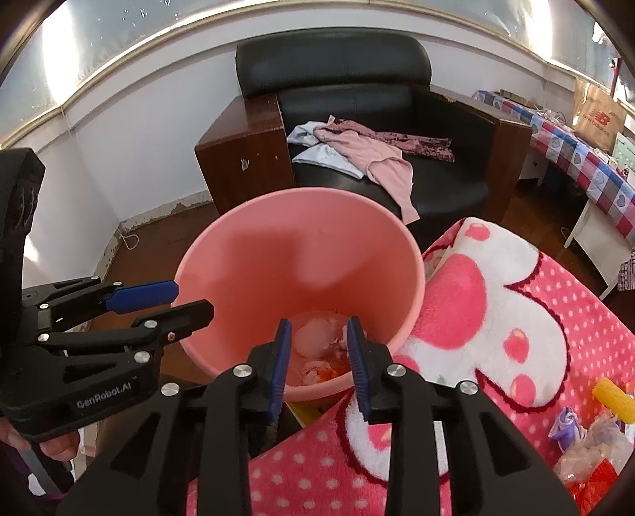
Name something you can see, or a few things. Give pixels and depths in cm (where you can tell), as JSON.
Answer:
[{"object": "yellow roll", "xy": [613, 399]}, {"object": "black armchair", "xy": [397, 118], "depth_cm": 81.4}, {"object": "pink bucket", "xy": [298, 245], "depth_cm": 32.6}, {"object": "pink blanket", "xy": [496, 318], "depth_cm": 17.3}]

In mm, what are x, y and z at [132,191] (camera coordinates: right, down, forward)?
(-1125, -423, 1118)

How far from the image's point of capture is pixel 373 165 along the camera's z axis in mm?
578

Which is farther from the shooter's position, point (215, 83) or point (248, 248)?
point (215, 83)

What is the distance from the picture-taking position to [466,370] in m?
0.153

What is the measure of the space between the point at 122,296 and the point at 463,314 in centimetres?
26.4

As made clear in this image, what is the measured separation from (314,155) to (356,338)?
0.645m

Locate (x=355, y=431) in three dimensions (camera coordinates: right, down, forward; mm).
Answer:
(24, 111, 131)

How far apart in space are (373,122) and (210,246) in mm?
832

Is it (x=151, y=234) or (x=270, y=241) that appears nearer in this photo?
(x=270, y=241)

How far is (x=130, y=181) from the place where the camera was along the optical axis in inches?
42.01

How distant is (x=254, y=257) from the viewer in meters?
0.306

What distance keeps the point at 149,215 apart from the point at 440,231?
5.125 feet

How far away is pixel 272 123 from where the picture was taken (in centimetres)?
41.6

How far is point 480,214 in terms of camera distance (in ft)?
1.995

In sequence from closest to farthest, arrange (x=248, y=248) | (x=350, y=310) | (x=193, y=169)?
(x=248, y=248) → (x=350, y=310) → (x=193, y=169)

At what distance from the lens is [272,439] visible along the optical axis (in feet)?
1.534

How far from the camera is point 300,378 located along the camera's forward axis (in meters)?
0.331
